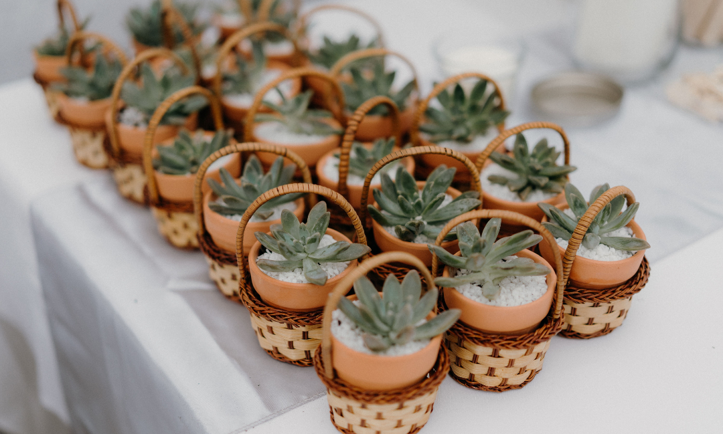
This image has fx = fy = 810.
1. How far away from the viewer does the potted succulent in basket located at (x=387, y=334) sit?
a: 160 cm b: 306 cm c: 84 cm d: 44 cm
d
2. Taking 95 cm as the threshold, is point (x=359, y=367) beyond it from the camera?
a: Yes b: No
b
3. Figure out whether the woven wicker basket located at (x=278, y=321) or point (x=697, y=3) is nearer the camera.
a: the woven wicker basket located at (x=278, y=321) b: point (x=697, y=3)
a
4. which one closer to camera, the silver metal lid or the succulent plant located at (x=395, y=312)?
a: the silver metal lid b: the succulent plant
b
